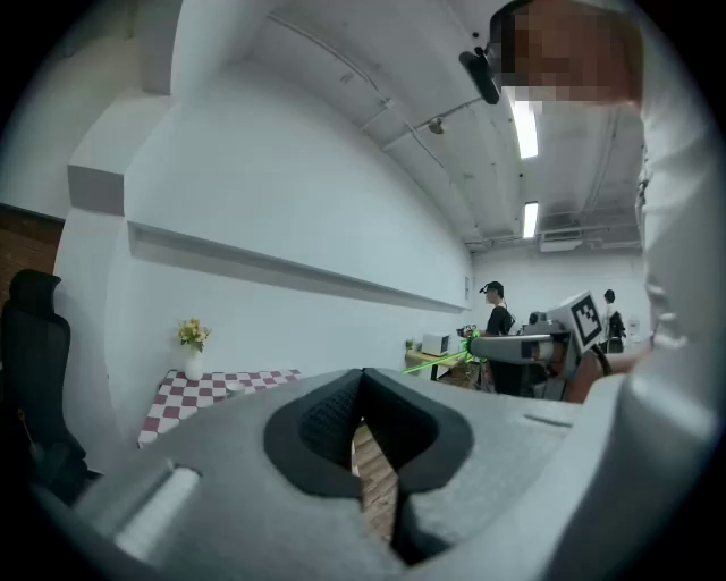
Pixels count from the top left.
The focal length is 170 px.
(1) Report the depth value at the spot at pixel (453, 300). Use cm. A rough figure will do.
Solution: 302 centimeters
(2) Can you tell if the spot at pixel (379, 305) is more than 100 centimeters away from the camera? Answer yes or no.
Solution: Yes
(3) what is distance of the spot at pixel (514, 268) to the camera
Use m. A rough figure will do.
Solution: 3.69 meters
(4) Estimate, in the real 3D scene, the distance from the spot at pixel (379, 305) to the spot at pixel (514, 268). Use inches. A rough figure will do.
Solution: 172 inches
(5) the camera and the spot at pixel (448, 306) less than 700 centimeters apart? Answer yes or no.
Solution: Yes
